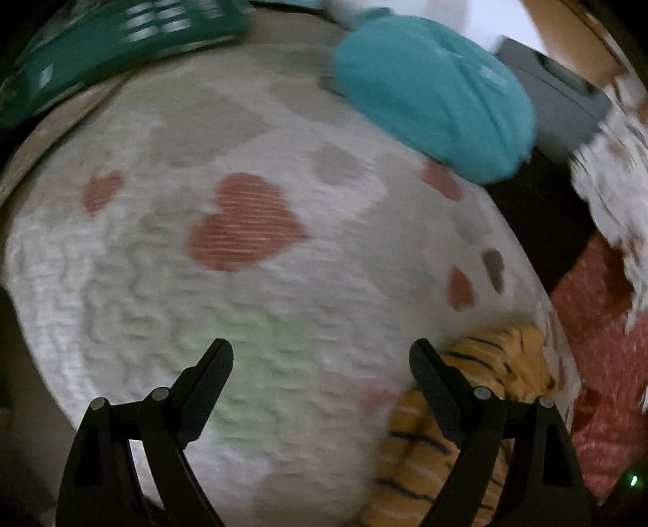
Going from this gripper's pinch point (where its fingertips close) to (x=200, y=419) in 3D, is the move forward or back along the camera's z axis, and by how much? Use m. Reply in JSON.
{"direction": "back", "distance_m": 0.067}

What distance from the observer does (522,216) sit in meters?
0.420

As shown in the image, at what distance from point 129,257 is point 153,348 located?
6.4 cm

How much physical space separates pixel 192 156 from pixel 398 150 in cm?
27.8

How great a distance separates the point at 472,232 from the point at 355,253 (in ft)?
0.780

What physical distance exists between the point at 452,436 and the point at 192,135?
271 millimetres

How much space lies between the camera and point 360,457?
0.153 metres

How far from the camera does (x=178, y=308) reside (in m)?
0.141

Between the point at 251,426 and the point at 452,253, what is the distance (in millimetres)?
299

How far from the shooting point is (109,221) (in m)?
0.132

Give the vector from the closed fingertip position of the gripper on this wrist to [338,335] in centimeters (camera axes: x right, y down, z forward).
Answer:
(1.3, 1.4, 5.6)

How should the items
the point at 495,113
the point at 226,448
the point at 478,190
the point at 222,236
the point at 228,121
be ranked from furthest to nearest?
1. the point at 478,190
2. the point at 495,113
3. the point at 228,121
4. the point at 222,236
5. the point at 226,448

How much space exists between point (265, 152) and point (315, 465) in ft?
0.883

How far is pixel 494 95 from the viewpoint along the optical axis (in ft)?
0.792

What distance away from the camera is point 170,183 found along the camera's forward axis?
16.4 centimetres

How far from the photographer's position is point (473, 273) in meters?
0.305

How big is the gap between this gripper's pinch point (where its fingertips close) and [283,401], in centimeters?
6.0

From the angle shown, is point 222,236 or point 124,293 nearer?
point 124,293

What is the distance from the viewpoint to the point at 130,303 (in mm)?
127

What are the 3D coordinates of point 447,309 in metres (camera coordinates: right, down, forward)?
(0.144, 0.043, 0.257)

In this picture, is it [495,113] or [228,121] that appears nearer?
[228,121]

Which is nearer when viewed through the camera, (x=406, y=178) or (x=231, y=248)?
(x=231, y=248)

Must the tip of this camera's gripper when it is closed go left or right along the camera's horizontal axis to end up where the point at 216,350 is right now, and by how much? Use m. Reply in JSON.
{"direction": "left", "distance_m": 0.041}

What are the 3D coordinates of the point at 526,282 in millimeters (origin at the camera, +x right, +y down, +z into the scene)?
(414, 21, 378)

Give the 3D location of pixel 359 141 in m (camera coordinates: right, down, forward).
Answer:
(0.050, -0.169, 0.290)

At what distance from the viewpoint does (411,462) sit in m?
0.137

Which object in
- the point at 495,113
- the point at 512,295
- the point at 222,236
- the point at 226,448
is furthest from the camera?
the point at 512,295
